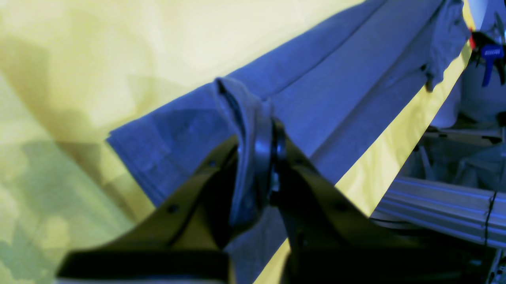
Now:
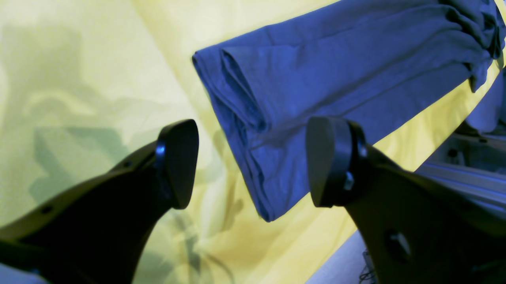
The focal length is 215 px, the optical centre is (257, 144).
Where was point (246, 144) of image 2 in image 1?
hidden
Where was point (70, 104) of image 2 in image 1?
out of view
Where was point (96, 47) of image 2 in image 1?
out of view
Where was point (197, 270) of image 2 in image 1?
out of view
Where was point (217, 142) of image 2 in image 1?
hidden
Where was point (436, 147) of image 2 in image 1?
[401, 164]
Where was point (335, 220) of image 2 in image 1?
hidden
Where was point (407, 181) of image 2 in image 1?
on the gripper
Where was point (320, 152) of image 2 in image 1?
on the gripper
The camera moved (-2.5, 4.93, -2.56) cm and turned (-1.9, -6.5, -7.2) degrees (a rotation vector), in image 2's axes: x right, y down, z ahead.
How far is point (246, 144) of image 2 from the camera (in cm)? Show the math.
Same point in image 1: hidden, so can't triangulate
Estimated depth: about 19.0 cm
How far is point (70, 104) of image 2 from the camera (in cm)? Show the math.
Same point in image 1: out of view, so can't triangulate
Estimated depth: about 13.9 cm
